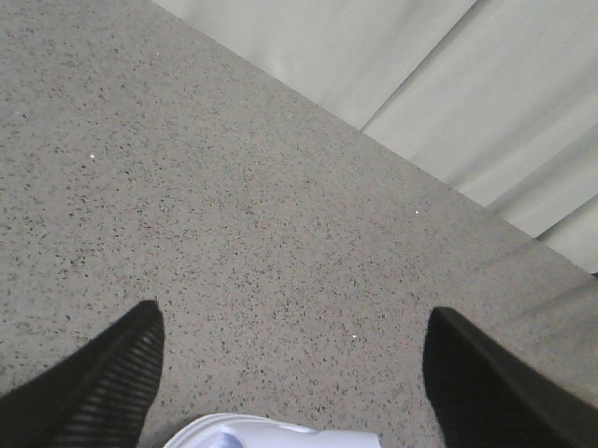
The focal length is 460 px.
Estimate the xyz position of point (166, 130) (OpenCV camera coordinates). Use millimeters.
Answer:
(-111, -63, 388)

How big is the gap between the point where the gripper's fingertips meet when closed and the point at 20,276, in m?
0.204

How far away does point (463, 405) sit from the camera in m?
0.095

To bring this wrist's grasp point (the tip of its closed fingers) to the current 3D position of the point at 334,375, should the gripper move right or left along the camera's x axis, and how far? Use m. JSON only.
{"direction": "right", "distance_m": 0.027}

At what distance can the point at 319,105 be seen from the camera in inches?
22.94

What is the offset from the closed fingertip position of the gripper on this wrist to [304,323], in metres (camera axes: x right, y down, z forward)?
(0.004, 0.058, 0.240)

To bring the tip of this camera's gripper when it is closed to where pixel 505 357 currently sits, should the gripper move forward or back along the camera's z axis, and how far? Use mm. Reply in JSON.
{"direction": "back", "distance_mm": 27}

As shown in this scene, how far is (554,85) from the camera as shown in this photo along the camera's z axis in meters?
0.582

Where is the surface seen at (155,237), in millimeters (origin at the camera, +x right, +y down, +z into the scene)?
(-100, 22, 319)

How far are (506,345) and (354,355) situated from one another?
0.804 ft

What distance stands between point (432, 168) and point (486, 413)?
2.024 feet

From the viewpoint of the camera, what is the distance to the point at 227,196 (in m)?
0.386

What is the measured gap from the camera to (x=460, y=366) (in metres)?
0.096

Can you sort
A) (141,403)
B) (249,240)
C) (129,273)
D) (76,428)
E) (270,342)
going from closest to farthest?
(76,428) < (141,403) < (129,273) < (270,342) < (249,240)

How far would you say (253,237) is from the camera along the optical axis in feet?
1.237

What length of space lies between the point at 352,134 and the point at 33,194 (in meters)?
0.394

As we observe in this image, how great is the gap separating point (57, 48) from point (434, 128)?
44.2cm

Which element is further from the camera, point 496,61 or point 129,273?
point 496,61

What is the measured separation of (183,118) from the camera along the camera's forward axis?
0.410 metres

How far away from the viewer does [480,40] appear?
511 mm

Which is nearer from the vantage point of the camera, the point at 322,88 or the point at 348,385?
the point at 348,385

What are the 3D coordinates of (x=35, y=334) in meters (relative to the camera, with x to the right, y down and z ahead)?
(-0.136, 0.067, 0.240)

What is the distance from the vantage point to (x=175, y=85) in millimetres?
430

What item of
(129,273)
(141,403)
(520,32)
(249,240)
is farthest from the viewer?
(520,32)

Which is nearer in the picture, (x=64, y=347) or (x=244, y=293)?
(x=64, y=347)

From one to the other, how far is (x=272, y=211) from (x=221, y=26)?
23.8 cm

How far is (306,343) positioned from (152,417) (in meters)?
0.127
